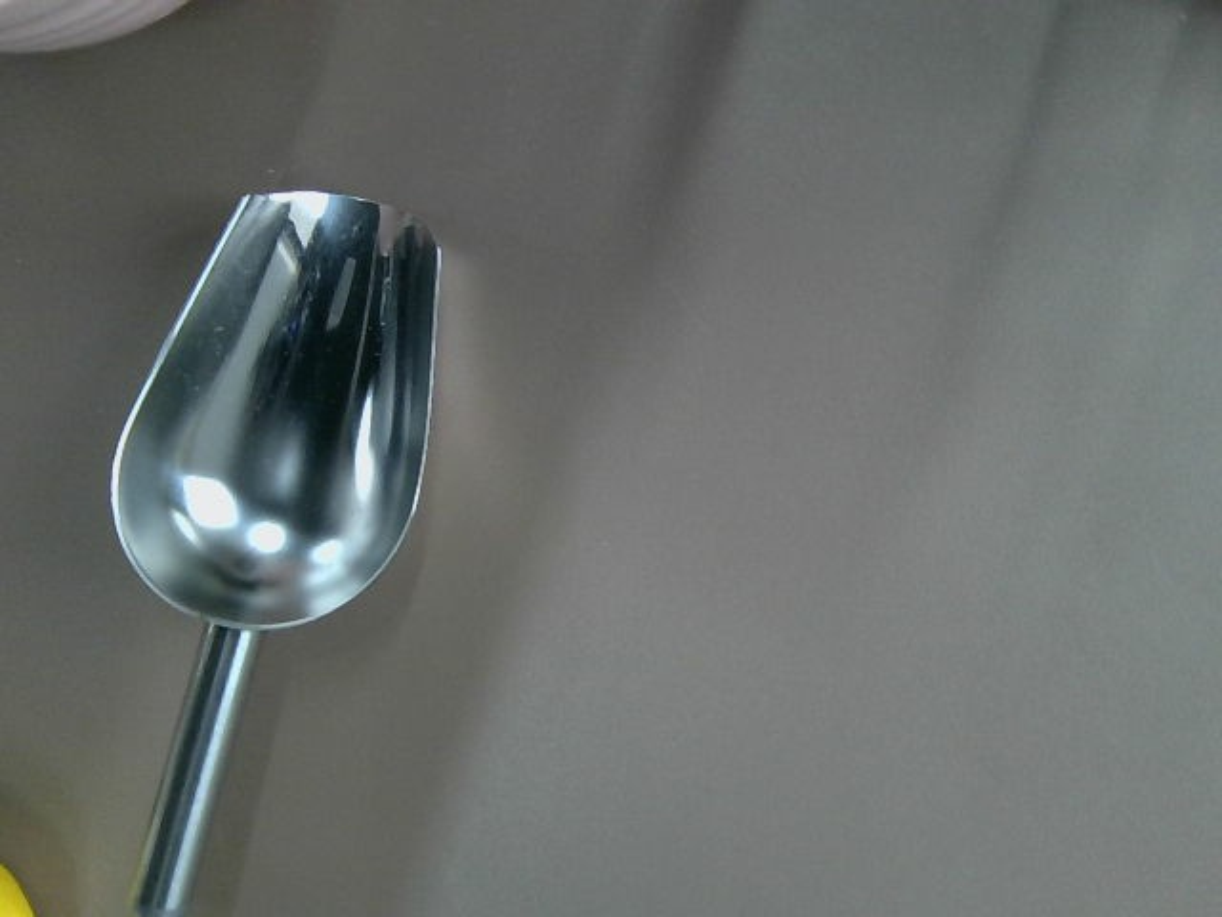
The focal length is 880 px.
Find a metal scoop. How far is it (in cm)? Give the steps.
Position in the image: (270, 459)
Edges: (112, 488), (347, 601)
Span in the image = √((347 - 112)² + (601 - 488)²) = 261 px
True span ≈ 8.2 cm
Depth = focal length · true span / span in the image = 880 · 8.2 / 261 = 27.6 cm
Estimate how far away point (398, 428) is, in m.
0.291
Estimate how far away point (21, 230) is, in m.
0.316
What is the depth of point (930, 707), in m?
0.310
